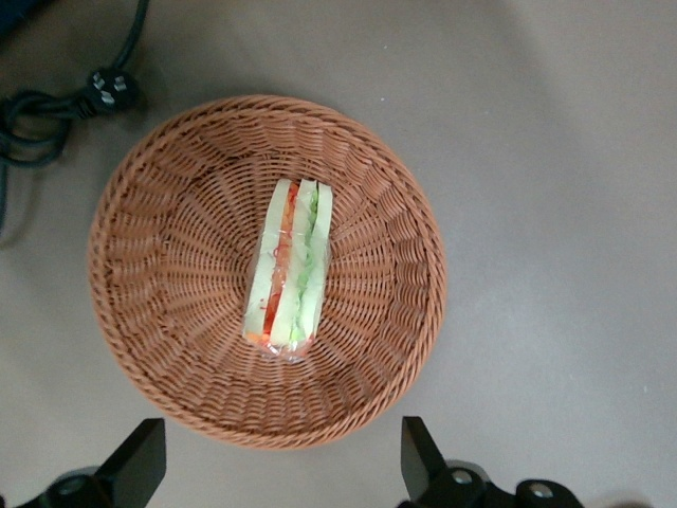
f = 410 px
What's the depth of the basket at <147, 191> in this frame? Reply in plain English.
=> 344 millimetres or so.
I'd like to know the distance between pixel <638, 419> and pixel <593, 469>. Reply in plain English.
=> Roughly 67 millimetres.
